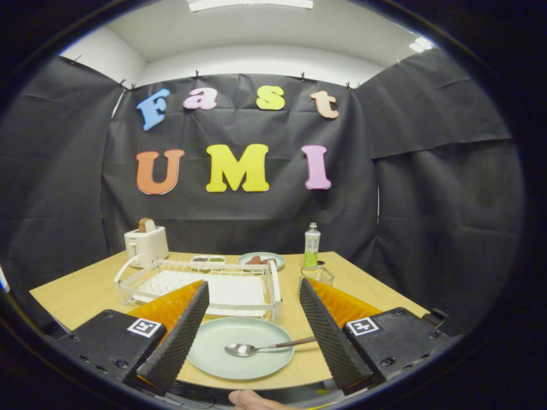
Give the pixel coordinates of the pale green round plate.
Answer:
(227, 359)

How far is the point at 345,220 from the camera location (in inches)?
41.13

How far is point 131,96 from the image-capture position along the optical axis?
742mm

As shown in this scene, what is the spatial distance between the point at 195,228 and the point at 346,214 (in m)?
0.869

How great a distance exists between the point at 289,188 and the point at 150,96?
1.191 meters

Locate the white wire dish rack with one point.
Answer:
[236,288]

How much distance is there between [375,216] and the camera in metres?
1.049

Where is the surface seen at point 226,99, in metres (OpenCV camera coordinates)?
(-0.274, -0.768, 0.942)

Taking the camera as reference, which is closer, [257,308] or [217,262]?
[257,308]

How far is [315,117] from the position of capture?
103.4 cm

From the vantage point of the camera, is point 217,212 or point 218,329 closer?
point 218,329

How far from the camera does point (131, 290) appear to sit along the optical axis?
284 mm

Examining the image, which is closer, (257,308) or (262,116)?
(257,308)

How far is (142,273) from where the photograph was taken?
393 millimetres

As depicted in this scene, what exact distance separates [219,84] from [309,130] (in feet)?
2.301

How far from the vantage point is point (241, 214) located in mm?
964

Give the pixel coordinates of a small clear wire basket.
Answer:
[317, 275]

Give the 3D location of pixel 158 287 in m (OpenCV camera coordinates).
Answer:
(-0.336, 0.283, 0.410)

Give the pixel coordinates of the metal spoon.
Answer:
[250, 348]

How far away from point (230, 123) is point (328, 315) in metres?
1.105

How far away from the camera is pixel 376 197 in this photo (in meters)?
1.055
